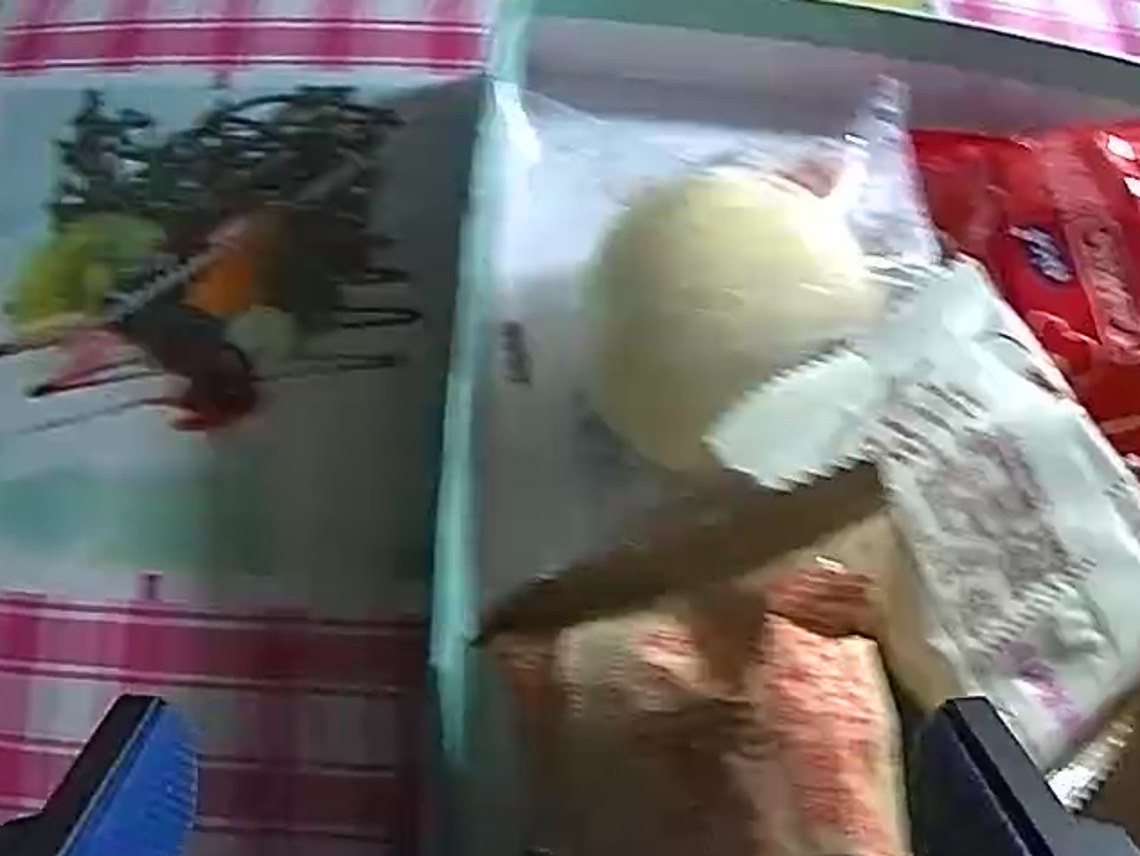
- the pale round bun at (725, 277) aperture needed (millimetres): 55
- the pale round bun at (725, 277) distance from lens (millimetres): 184
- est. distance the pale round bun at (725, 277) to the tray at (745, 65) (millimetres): 79
